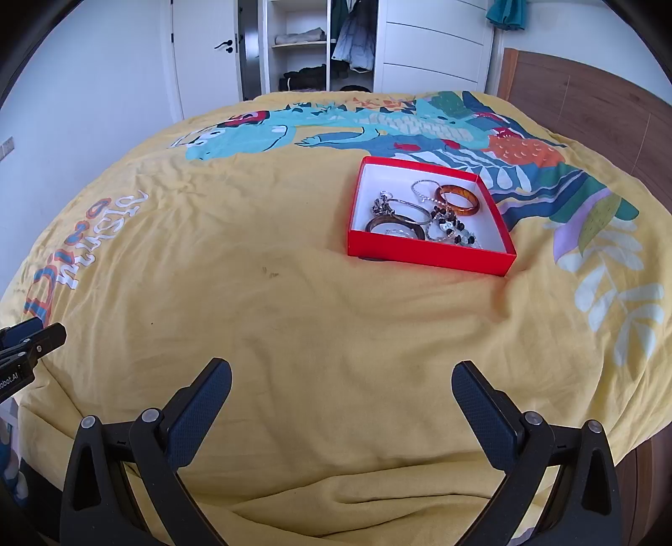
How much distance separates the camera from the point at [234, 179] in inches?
16.5 inches.
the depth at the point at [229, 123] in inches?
27.9 inches.
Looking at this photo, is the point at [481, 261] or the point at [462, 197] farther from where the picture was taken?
The point at [462, 197].
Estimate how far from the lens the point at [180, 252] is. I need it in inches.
11.6 inches.
